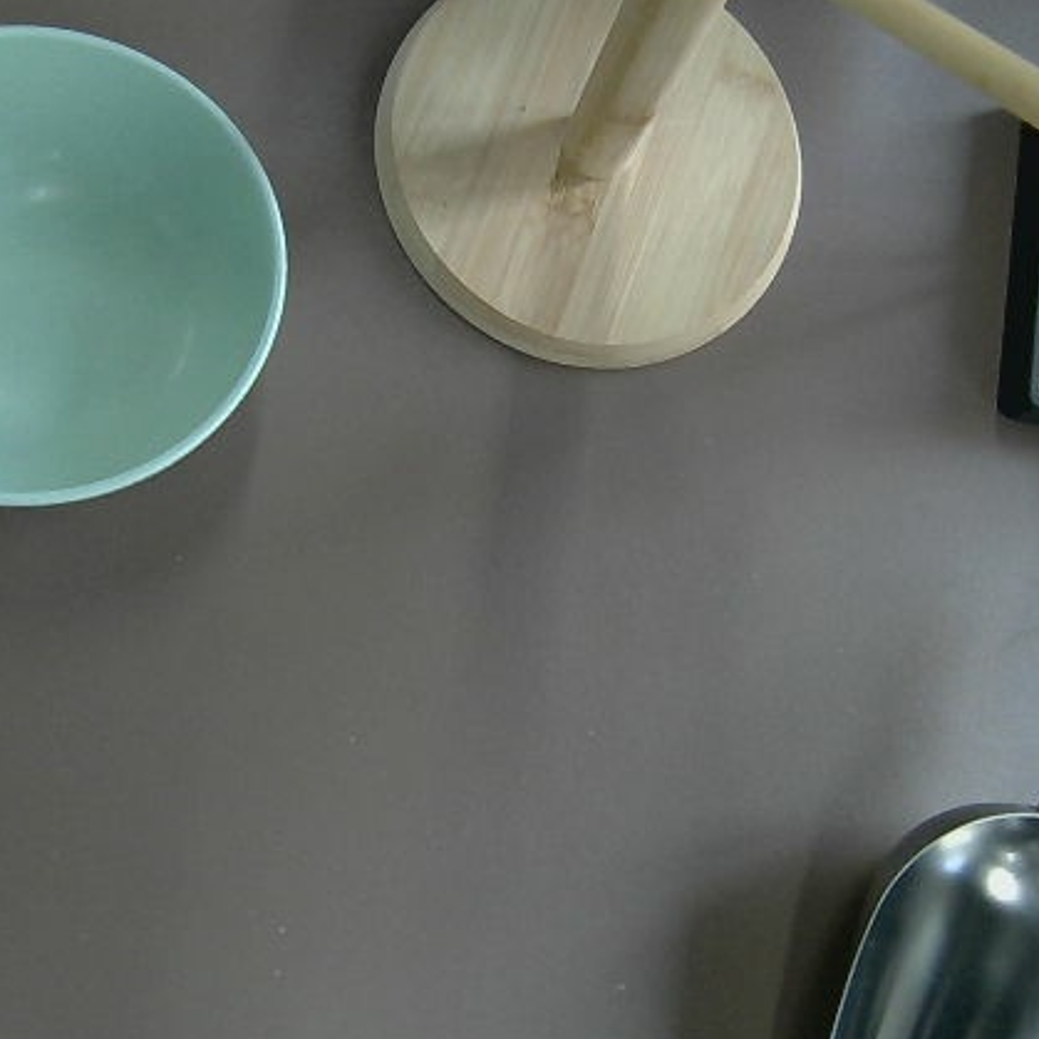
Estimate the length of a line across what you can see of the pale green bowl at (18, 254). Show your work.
Real span ≈ 13.3 cm
Edges: (18, 28), (18, 504)
Span in pixels = 504 - 28 = 476 px
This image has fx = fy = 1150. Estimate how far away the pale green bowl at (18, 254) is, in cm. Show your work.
Depth = focal length × real span / span in pixels = 1150 × 13.3 / 476 = 32.1 cm
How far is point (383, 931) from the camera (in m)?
0.346
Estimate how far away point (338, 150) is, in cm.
38.7
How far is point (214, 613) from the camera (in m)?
0.353
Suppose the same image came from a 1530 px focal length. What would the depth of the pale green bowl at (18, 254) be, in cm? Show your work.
Depth = focal length × real span / span in pixels = 1530 × 13.3 / 476 = 42.8 cm
